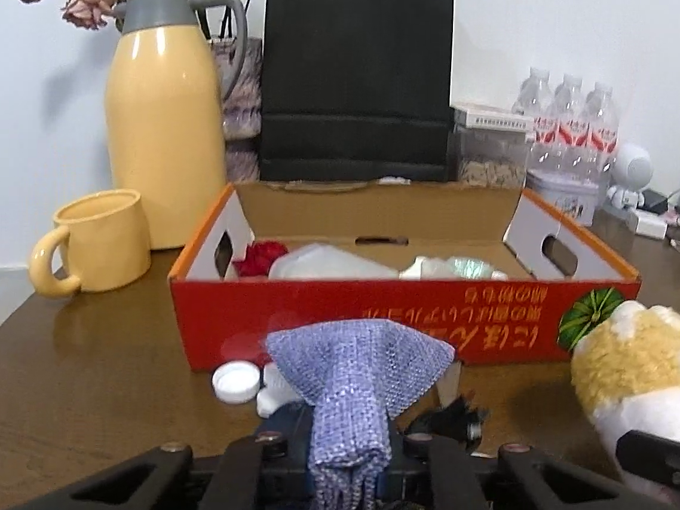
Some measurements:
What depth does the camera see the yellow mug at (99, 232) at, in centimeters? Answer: It's roughly 35.8cm from the lens.
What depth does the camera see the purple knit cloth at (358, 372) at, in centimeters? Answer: It's roughly 13.6cm from the lens.
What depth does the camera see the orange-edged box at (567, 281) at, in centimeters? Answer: It's roughly 26.4cm from the lens.
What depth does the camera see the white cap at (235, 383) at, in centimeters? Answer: It's roughly 26.5cm from the lens.
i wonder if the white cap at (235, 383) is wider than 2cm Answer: yes
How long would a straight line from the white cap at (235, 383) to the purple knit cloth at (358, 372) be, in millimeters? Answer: approx 150mm
